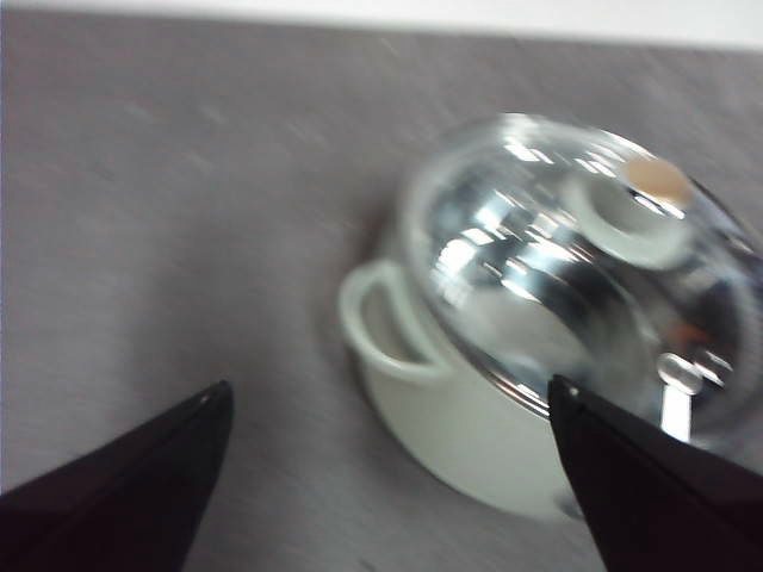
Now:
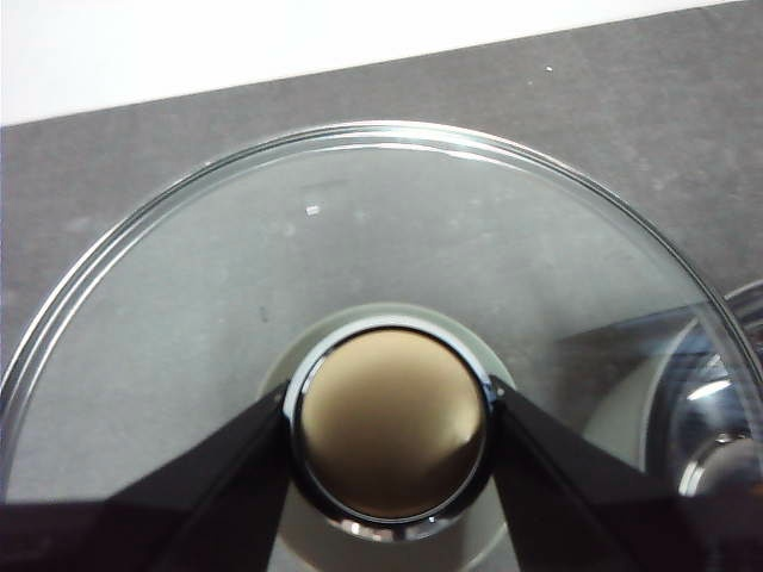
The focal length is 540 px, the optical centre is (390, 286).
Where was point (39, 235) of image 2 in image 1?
out of view
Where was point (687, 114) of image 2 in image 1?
[481, 88]
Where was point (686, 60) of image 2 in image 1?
[485, 53]
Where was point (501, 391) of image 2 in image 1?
on the gripper
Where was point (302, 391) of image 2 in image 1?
moved
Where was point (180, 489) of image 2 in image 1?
on the gripper
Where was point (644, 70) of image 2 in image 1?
[453, 54]
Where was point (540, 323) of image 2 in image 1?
[352, 210]
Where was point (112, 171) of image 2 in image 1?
out of view
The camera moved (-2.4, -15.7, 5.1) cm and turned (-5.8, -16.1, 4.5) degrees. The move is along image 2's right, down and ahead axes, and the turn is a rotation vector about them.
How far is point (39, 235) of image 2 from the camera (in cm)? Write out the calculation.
In image 1: out of view, so can't triangulate
Depth by eye ~ 50.6 cm
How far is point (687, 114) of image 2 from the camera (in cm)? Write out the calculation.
In image 1: (481, 88)
Lens distortion: small
Corrected for the turn = (481, 88) rotated by (5.8, 16.1, -4.5) degrees = (637, -13)
Shift in y = -13 - 114 = -127 px
Pixels from centre = -13 - 286 = -299 px
Depth = (focal length * move down - pixels from centre * move ahead) / shift = (540 * (-15.7) - (-299) * 5.1) / (-127) = (-8478 - (-1524.9)) / (-127) = -6953.1 / (-127) = 54.7 cm
